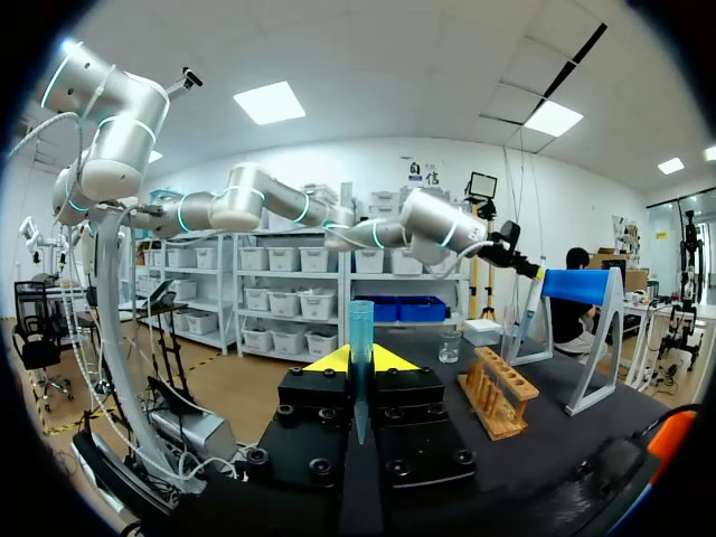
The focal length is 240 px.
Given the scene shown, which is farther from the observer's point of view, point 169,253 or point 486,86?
point 169,253

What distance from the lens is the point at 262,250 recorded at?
2234mm

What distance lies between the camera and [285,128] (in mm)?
2417

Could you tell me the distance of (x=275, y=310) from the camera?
2.131 m

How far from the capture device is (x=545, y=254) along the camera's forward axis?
239.8 centimetres

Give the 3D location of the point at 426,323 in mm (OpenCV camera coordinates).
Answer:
(565, 552, 1974)

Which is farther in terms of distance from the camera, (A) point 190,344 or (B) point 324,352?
(A) point 190,344

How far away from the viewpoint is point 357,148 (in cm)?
270.3

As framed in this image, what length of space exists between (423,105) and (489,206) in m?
1.220

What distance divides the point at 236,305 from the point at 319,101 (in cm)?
228.9

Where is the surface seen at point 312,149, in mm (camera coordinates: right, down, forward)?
(-642, -1440, 2763)

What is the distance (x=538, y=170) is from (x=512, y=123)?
0.948 metres

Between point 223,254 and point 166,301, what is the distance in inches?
48.99

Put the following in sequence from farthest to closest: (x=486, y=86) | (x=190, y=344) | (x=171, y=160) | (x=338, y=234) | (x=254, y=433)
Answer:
(x=171, y=160) > (x=190, y=344) > (x=486, y=86) > (x=254, y=433) > (x=338, y=234)

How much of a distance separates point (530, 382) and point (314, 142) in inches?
124.44

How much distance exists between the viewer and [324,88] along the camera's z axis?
5.794 ft

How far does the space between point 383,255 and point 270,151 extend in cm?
217.2

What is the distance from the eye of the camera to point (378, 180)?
8.721ft

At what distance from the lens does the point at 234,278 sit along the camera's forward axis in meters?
2.216

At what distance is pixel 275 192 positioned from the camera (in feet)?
2.085

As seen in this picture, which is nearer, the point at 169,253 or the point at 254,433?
the point at 254,433

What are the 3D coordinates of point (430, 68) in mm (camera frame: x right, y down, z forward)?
(565, -1603, 1424)

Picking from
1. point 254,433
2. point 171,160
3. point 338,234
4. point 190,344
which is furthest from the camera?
point 171,160
